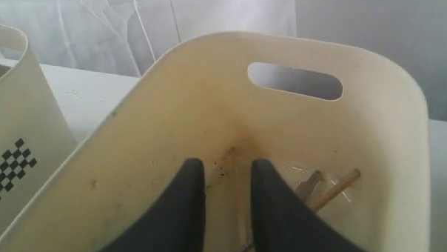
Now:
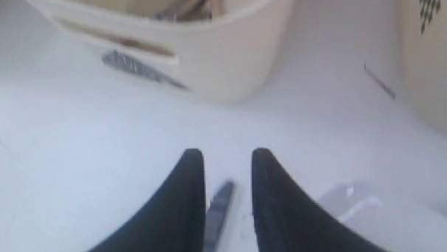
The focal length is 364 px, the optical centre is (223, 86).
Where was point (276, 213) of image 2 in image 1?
on the gripper
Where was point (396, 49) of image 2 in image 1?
out of view
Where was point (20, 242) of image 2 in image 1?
out of view
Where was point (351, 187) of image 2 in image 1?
out of view
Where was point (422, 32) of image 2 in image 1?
out of view
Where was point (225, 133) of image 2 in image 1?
out of view
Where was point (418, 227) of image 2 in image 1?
out of view
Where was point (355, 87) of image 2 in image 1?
out of view
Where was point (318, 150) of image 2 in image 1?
out of view
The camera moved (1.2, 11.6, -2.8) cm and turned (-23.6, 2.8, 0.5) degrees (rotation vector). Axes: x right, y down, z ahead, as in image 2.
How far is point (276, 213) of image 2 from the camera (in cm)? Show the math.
Same point in image 1: it moves with the camera, so can't triangulate
Depth by eye: about 8.3 cm
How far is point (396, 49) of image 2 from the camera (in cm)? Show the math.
Same point in image 1: out of view, so can't triangulate
Depth by eye: about 30.1 cm
